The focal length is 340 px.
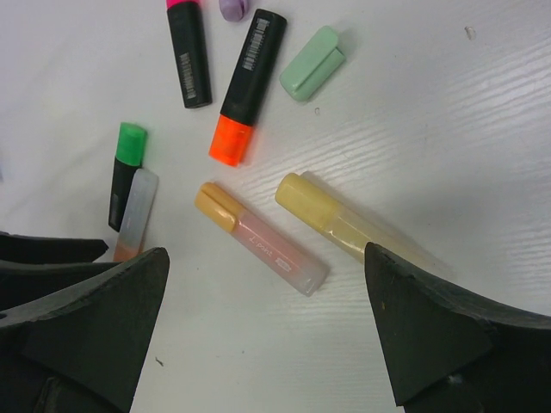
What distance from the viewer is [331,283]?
23.2 cm

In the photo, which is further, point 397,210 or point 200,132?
point 200,132

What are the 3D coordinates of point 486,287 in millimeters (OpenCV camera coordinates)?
(115, 43, 185)

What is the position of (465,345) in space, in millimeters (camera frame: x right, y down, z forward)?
(39, 28, 69)

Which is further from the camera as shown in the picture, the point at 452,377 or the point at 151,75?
the point at 151,75

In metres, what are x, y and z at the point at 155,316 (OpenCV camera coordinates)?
(-0.048, 0.043, 0.134)

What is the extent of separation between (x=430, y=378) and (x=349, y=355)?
0.159 meters

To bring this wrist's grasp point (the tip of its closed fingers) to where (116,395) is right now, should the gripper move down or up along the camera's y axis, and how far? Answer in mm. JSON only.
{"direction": "down", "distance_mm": 37}

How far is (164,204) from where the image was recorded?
0.303m

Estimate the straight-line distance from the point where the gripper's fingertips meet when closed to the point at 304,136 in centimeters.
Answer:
10.5

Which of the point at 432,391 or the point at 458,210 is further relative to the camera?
the point at 458,210

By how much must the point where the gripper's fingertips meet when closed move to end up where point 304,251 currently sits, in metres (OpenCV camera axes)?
(0.024, 0.011, 0.089)

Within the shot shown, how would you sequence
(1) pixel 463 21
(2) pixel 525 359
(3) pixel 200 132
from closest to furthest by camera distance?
1. (2) pixel 525 359
2. (1) pixel 463 21
3. (3) pixel 200 132

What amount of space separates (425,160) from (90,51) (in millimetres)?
320

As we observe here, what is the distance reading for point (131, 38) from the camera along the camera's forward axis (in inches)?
11.59

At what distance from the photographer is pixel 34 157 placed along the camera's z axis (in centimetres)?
40.5

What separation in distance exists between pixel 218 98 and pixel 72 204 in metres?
0.234

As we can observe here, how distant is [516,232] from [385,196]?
0.227ft

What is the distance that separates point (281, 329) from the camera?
10.17 inches

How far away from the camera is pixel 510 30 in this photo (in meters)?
0.164

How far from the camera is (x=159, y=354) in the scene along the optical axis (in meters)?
0.338

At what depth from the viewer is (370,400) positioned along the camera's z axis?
23.0cm

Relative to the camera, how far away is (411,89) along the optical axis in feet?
0.623

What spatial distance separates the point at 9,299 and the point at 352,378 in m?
0.234

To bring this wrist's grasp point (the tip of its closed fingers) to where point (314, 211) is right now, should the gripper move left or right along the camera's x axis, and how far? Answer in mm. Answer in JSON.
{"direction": "right", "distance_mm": 29}

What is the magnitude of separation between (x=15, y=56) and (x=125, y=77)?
0.647 ft

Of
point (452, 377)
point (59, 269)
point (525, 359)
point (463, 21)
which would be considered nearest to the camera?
point (525, 359)
